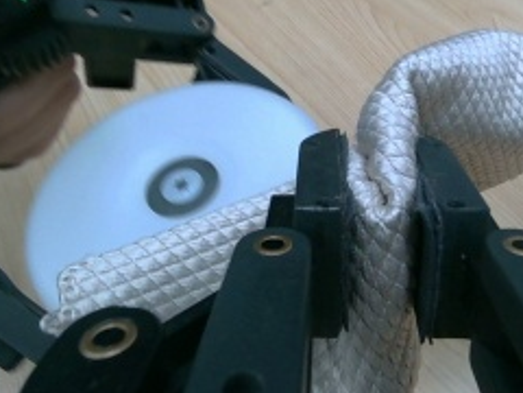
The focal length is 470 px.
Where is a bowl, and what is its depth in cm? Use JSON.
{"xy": [151, 184], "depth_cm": 12.5}
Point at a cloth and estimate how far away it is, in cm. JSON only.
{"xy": [478, 110], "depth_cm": 10.4}
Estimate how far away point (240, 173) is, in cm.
12.6
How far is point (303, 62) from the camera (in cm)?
34.0
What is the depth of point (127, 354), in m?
0.053
